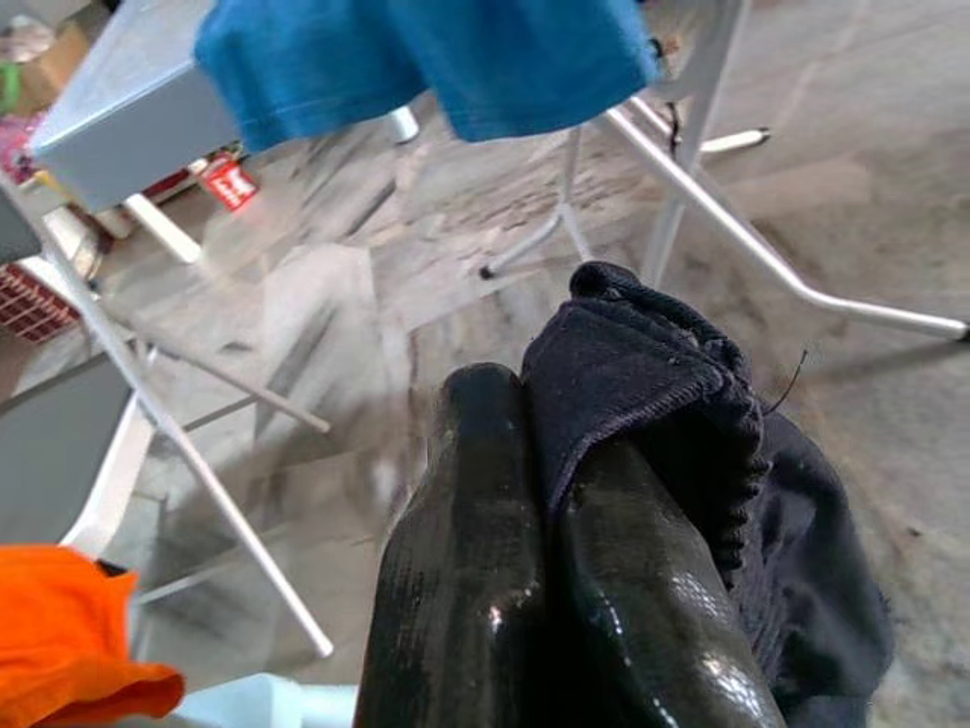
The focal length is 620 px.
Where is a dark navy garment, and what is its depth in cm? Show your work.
Pixel: (297, 67)
Opposite edges: (209, 75), (657, 75)
Span in the image = 657 - 209 = 448 px
Actual span ≈ 21.6 cm
Distance = focal length · actual span / span in the image = 620 · 21.6 / 448 = 29.9 cm
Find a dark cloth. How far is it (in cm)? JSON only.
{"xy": [628, 363], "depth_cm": 7.7}
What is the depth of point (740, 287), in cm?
100.6
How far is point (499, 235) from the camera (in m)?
1.336
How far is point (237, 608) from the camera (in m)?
1.036
